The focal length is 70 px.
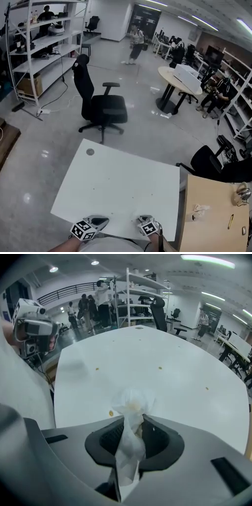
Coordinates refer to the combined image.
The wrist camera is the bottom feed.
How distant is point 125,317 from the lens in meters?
1.808

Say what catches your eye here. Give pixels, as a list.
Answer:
- tuft (134, 402)
- crumpled white paper tissue (128, 446)
- table (171, 391)

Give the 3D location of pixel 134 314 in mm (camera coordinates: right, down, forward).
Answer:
(212, -2281, 2070)

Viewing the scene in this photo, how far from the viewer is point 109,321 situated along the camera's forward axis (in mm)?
2788

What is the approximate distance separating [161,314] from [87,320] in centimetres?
304.6

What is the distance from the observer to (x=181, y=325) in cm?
407.1

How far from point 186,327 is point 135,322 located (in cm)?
544.2

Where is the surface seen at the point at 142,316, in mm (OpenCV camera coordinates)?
(461, -2027, 1884)

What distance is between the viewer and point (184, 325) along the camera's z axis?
3.890 metres

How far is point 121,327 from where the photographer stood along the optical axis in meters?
2.188

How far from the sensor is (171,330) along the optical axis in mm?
2976

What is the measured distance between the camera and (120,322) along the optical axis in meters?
2.122

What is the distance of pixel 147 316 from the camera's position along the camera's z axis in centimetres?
202.9
